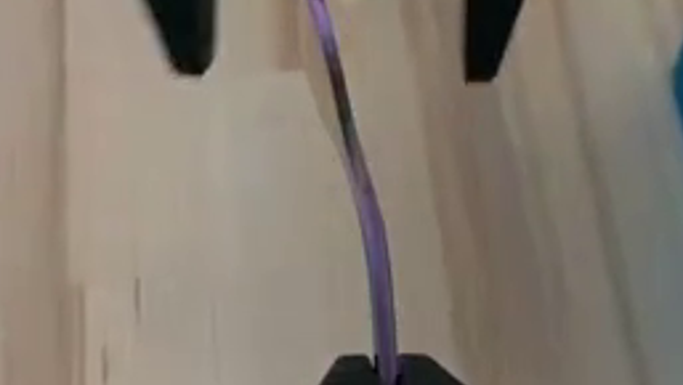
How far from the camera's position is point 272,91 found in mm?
280

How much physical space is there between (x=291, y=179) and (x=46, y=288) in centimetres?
8.0

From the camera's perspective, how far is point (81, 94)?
279 mm

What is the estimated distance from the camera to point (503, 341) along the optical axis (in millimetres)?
247

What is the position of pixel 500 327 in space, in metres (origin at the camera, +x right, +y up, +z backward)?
(0.046, -0.039, -0.249)

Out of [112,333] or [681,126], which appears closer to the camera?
[112,333]

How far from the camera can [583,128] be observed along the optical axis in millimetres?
275

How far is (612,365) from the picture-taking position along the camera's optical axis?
0.245 metres

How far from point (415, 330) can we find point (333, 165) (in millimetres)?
58

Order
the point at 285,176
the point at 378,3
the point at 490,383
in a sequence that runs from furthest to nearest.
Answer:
the point at 378,3, the point at 285,176, the point at 490,383

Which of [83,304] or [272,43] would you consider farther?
[272,43]

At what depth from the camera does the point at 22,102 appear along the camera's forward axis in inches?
10.93

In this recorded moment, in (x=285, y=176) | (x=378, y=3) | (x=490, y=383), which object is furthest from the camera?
(x=378, y=3)

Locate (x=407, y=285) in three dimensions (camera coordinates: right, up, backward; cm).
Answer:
(1.9, -2.8, -25.4)

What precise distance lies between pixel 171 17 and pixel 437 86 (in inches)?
6.95

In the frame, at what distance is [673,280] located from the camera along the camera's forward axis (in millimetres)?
255

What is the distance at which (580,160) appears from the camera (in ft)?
0.888

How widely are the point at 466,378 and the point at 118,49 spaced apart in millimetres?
154

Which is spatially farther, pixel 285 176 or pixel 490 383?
pixel 285 176

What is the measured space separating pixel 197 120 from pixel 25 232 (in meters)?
0.063

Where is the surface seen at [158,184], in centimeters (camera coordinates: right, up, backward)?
(-5.7, 0.2, -26.6)

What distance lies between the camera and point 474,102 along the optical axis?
279mm

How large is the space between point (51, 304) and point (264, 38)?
0.359 feet
